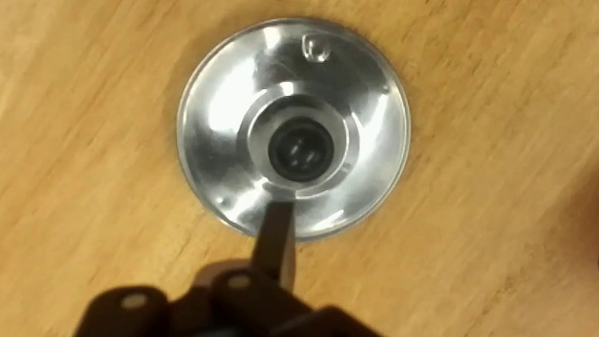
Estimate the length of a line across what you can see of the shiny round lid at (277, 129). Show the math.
Real span ≈ 9.4 cm
Opposite edges: (177, 129), (409, 129)
Span in pixels = 409 - 177 = 232 px
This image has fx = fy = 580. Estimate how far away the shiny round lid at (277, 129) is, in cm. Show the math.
Depth = focal length · real span / span in pixels = 580 · 9.4 / 232 = 23.5 cm
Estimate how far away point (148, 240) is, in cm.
24.8
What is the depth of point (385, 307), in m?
0.279
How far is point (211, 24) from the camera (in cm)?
22.4
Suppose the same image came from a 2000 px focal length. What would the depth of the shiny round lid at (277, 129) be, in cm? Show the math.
Depth = focal length · real span / span in pixels = 2000 · 9.4 / 232 = 81.0 cm
